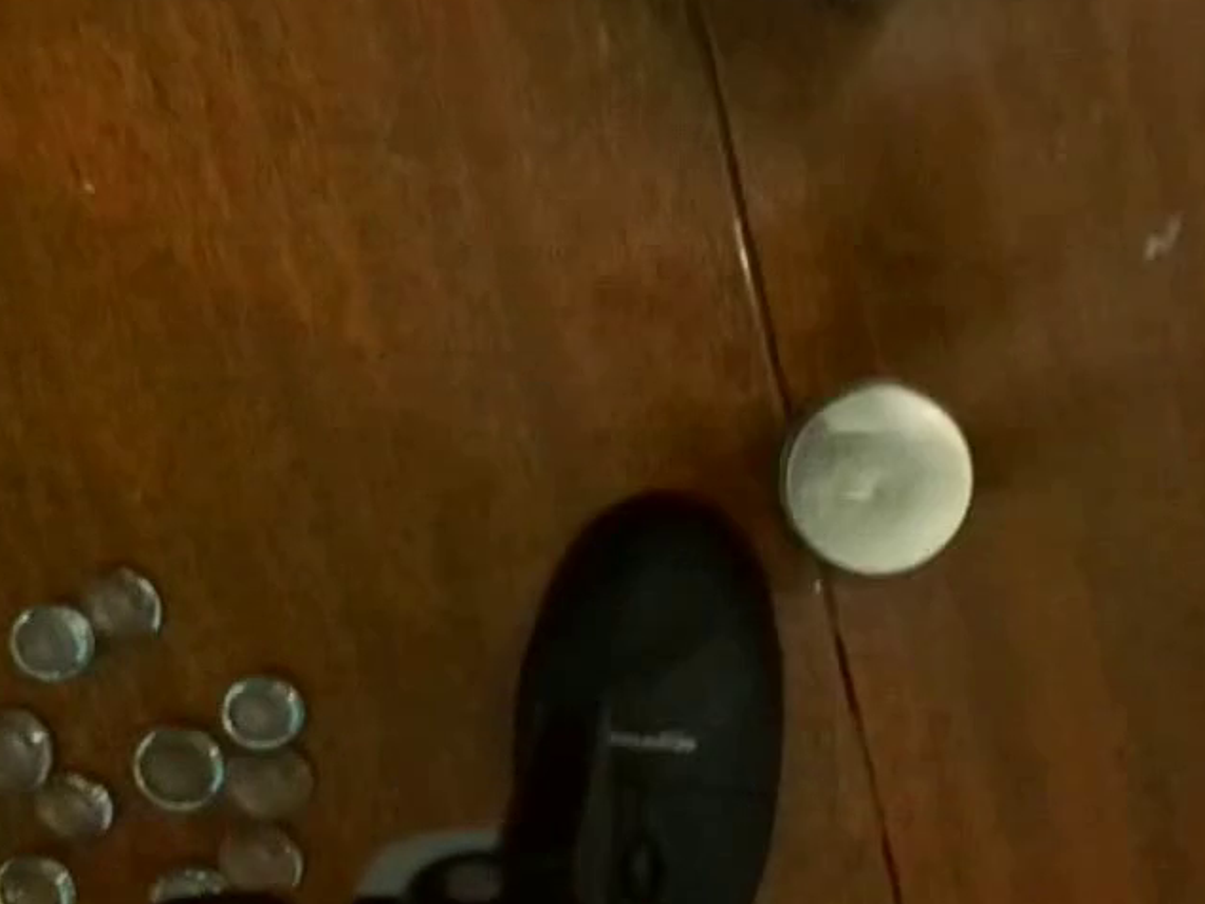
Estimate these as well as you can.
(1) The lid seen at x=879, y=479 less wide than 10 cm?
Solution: yes
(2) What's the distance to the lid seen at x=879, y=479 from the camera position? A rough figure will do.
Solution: Approximately 31 cm.
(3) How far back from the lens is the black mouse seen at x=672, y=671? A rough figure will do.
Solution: It's 30 cm away.
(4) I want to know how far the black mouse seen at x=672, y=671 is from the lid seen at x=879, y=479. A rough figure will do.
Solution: About 6 cm apart.
